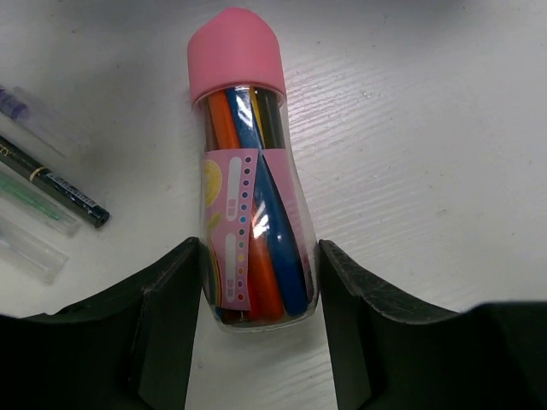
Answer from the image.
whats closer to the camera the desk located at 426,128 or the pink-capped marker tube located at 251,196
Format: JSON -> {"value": "pink-capped marker tube"}
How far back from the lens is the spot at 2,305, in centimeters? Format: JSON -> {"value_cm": 15}
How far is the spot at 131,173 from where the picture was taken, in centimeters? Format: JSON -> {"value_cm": 16}
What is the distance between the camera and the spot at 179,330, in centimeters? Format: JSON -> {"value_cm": 11}
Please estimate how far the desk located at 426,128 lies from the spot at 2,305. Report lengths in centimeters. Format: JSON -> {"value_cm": 22}
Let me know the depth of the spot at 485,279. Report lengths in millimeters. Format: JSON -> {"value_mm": 173}
